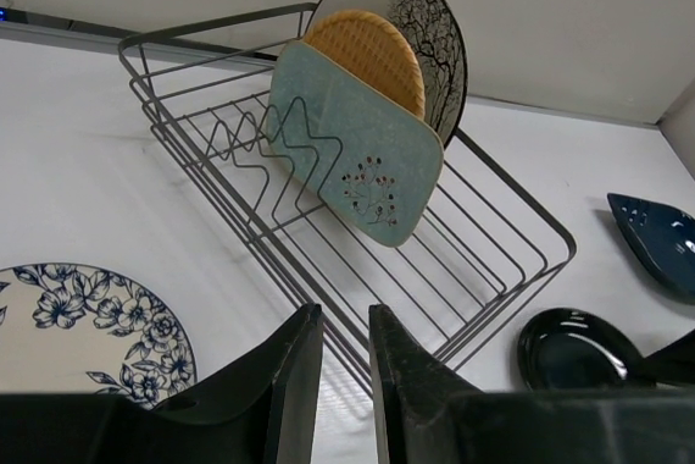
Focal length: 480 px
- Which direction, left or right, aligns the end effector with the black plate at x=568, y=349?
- right
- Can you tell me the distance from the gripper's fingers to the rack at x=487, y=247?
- 44.6 centimetres
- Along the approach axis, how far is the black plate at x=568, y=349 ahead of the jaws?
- 16.6 centimetres
